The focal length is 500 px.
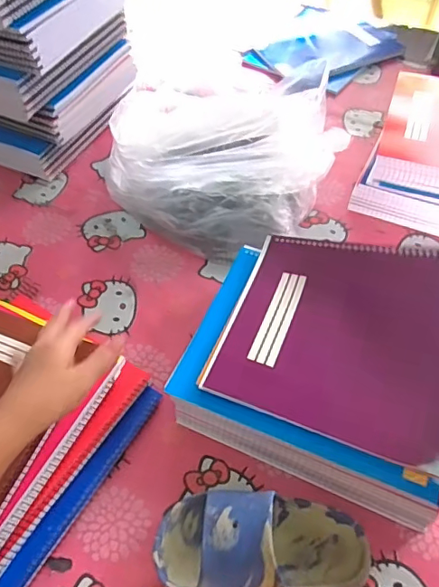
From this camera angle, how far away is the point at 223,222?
639 millimetres

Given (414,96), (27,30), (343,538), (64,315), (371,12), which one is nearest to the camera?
(343,538)

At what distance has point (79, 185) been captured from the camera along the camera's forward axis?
751mm

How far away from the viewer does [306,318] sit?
508mm

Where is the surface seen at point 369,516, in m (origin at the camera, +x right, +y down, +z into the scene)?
(0.137, 0.203, 0.464)

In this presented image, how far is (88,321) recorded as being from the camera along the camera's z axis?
475 millimetres

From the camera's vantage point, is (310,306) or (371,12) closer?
(310,306)

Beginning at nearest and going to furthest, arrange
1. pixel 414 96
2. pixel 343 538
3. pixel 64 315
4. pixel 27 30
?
pixel 343 538, pixel 64 315, pixel 27 30, pixel 414 96

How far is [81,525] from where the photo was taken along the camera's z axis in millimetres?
458

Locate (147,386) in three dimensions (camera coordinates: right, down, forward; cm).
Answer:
(-7.6, 9.8, 52.6)

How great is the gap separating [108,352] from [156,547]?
6.76 inches

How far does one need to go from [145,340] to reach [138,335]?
1.2 cm

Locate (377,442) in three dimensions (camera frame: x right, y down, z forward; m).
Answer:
(0.137, 0.130, 0.444)

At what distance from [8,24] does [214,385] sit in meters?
0.484

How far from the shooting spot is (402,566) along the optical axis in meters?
0.443

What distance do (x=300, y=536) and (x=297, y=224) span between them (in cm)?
37.0

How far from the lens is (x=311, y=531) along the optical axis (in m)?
0.446

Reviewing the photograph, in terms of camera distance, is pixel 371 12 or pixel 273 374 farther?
pixel 371 12

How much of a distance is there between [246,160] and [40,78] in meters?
0.290

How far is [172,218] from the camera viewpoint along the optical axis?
2.103ft

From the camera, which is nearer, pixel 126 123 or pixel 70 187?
pixel 126 123

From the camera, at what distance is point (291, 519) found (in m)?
0.450

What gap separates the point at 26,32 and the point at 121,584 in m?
0.600
